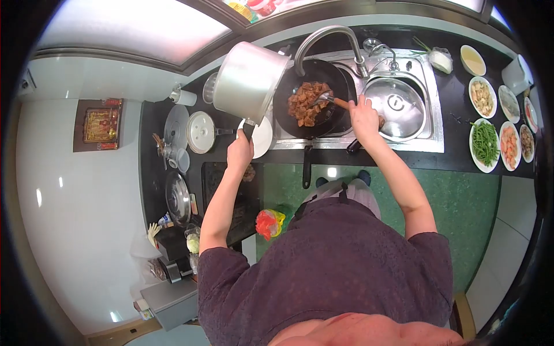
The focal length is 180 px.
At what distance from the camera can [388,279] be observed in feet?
0.583

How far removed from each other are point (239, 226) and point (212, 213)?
1.229 meters

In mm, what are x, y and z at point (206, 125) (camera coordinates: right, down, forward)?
(-463, -301, 1059)

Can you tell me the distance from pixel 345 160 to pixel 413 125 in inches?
14.74

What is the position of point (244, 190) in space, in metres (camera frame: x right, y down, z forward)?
(-0.381, 0.205, 1.943)

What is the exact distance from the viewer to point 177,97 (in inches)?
42.13

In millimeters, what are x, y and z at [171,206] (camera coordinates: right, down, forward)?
(-1015, 327, 1446)

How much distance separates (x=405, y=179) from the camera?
1.077 feet

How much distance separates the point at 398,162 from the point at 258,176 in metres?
1.601

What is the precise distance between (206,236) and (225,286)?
198 mm

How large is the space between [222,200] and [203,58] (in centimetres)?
83.7

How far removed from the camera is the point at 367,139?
0.405 m

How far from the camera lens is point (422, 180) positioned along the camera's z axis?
1.138 meters

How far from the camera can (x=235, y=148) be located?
1.690ft

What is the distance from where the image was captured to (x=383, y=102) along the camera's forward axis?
0.665 meters

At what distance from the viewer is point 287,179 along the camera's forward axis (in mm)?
1786

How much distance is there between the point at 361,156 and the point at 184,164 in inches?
49.55

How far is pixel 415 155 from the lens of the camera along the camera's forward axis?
1.736 feet
